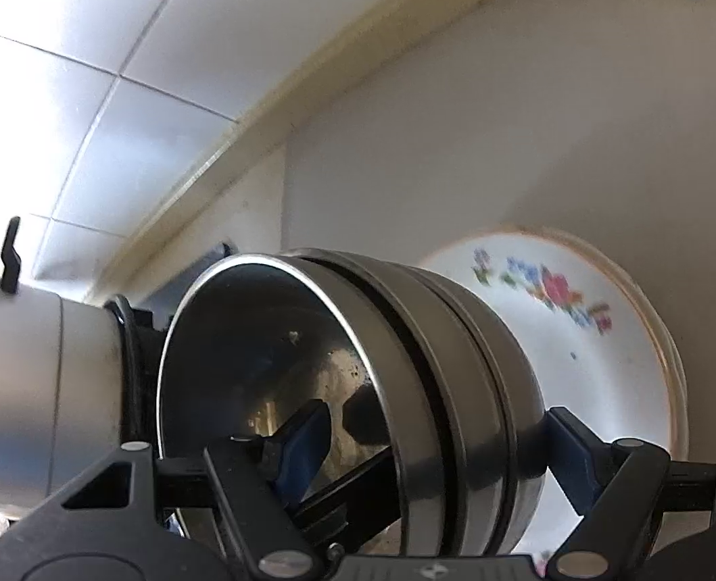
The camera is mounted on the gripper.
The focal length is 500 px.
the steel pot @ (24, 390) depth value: 13.4 inches
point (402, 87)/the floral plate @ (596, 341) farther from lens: Point (402, 87)
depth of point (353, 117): 14.4 inches
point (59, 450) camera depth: 13.8 inches
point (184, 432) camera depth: 6.5 inches
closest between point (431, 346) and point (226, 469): Point (226, 469)
